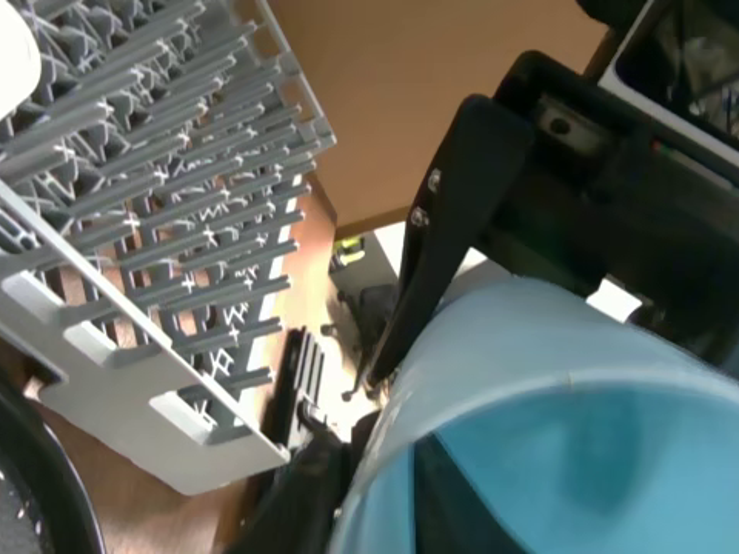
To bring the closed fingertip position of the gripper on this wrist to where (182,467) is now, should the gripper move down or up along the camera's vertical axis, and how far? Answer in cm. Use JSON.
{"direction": "down", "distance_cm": 10.6}

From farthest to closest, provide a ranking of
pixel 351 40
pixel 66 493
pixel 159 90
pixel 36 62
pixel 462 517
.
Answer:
pixel 351 40 > pixel 159 90 > pixel 66 493 > pixel 36 62 > pixel 462 517

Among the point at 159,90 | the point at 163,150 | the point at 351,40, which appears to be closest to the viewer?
the point at 163,150

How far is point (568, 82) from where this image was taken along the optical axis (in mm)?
140

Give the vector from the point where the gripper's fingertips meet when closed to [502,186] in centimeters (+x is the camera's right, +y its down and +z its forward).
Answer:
(3.4, -5.7, 3.3)

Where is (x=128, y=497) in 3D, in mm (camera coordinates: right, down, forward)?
(-169, 155, 352)

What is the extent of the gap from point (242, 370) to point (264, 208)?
0.507ft

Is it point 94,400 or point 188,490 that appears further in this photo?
point 188,490

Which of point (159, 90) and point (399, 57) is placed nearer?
point (159, 90)

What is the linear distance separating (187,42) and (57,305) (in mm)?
391

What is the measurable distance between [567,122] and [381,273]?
9.690ft

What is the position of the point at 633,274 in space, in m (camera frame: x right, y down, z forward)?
(0.079, -0.001, 0.147)

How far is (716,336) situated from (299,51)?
2.392 ft

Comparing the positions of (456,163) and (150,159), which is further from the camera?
(150,159)

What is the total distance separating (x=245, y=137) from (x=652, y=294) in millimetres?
416

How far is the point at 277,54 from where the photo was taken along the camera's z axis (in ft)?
2.099

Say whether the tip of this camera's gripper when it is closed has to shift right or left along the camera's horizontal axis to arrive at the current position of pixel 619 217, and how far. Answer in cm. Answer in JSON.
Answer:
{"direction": "right", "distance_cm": 7.0}

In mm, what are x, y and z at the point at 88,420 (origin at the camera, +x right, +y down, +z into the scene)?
(-182, 93, 325)

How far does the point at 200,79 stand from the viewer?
473 millimetres

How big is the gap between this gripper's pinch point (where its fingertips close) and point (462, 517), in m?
0.036

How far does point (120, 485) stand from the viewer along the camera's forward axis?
13.76 inches

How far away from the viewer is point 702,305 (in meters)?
0.140

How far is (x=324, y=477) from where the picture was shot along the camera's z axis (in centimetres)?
8.2

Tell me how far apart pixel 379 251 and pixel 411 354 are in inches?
114.73

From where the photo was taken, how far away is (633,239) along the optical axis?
5.57 inches

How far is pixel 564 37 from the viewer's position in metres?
0.715

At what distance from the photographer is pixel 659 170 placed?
0.429 feet
